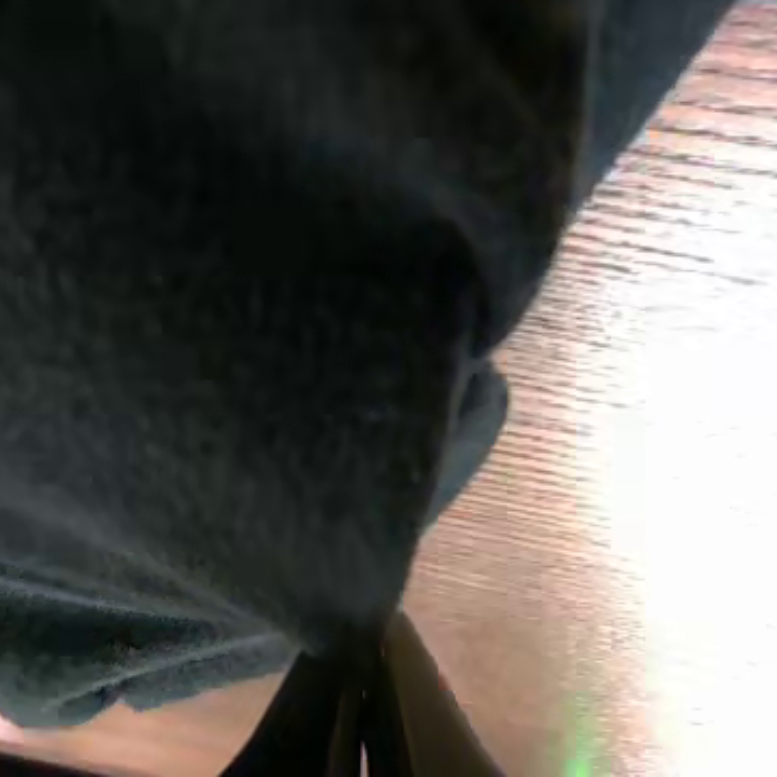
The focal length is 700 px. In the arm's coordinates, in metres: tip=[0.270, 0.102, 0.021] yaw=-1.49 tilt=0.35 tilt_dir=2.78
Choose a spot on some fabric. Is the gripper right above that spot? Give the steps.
Fabric: at (111, 324)
Spot straight below the gripper: (375, 564)
Offset right in the image ≈ -0.039 m
Offset up in the image ≈ 0.032 m
Image right, in the arm's axes = (cos(yaw), sin(yaw)) = (cos(-1.49), sin(-1.49)) = (0.081, -0.997)
Image up, in the arm's axes = (-sin(yaw), cos(yaw)) = (0.997, 0.081)
Move = offset right × image right + offset up × image up = -0.039 × (0.081, -0.997) + 0.032 × (0.997, 0.081) = (0.029, 0.041) m
New position = tip + move = (0.270, 0.102) + (0.029, 0.041) = (0.299, 0.143) m
Distance to move = √(0.029² + 0.041²) = 0.050 m
Lined up (within 0.02 m)? 0.050 ≥ 0.02, so no
